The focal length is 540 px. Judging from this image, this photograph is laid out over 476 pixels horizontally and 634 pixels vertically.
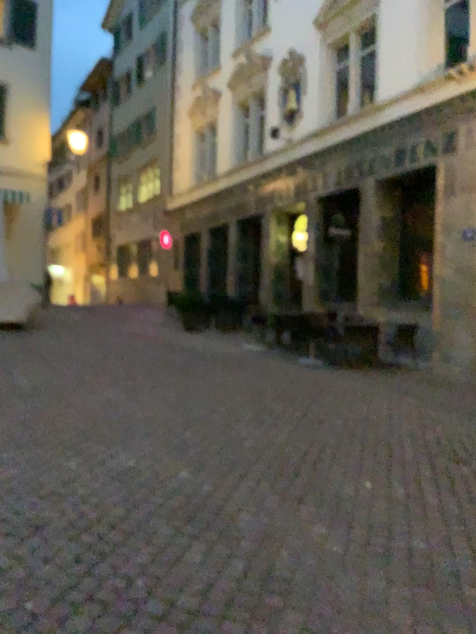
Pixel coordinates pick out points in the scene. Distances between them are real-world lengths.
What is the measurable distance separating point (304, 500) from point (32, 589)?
66.4 inches

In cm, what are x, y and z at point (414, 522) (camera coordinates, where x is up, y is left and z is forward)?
(-123, -103, 311)

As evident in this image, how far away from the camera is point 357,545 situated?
2789 millimetres

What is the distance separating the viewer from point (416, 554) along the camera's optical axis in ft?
8.99

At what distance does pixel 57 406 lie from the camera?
15.6 ft

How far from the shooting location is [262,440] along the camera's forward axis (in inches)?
173

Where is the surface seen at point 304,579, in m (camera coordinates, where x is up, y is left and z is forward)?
(-1.22, -0.31, 2.43)

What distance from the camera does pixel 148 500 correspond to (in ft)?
10.2

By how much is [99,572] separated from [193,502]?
0.86 metres

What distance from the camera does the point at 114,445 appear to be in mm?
3928

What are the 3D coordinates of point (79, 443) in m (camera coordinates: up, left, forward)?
(-0.97, 1.15, 3.90)

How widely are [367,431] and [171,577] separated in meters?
2.97

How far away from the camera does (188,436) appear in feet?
14.2

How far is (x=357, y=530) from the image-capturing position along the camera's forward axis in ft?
9.69

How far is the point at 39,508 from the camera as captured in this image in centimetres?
288
